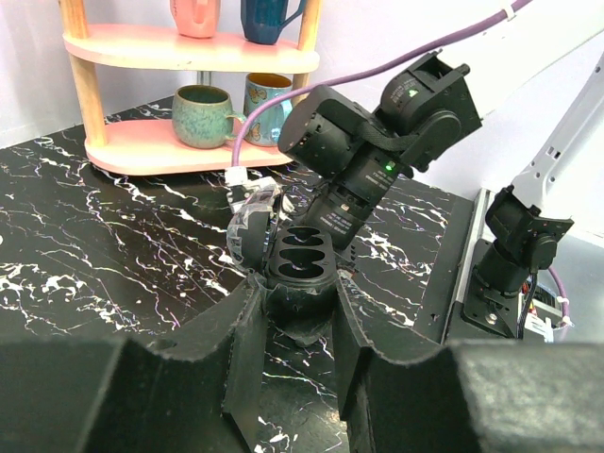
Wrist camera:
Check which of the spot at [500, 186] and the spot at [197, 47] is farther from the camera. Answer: the spot at [500, 186]
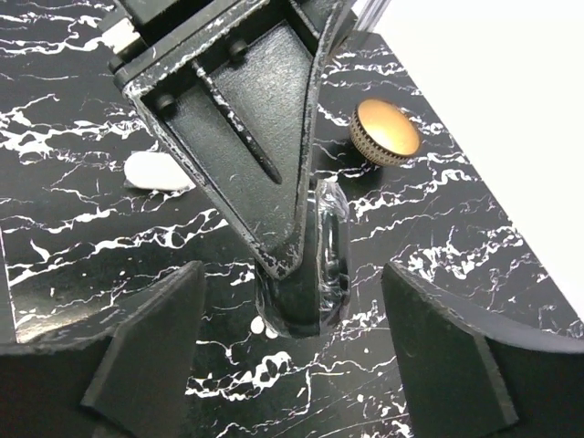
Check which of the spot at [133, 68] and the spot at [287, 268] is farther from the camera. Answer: the spot at [287, 268]
